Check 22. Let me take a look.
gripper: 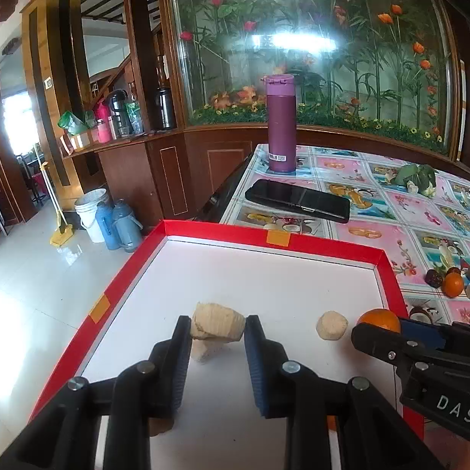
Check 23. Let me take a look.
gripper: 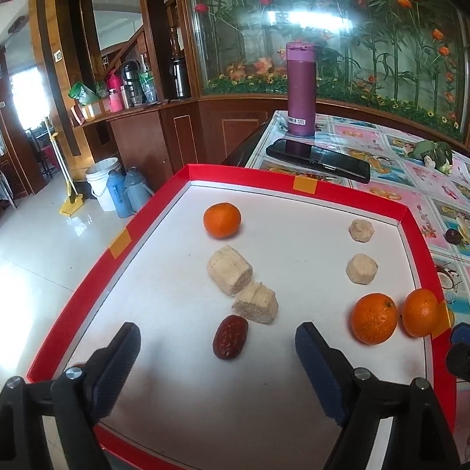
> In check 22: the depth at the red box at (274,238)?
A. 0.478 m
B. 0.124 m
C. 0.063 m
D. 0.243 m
D.
